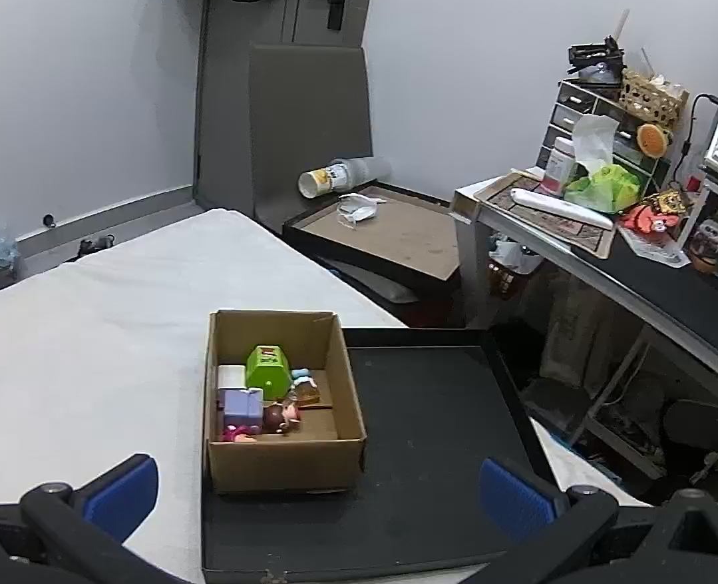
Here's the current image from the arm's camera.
**Find the real distance, not the image one, between the white bed at [27, 376] and the green block toy at [268, 366].**
Roughly 0.326 m.

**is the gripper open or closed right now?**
it's open, with the two blue pads wide apart.

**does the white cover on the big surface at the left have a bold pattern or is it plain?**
it's plain white with no bold pattern.

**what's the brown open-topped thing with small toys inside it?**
a cardboard box

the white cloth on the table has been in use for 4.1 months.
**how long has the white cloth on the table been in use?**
it's been in use for 4.1 months.

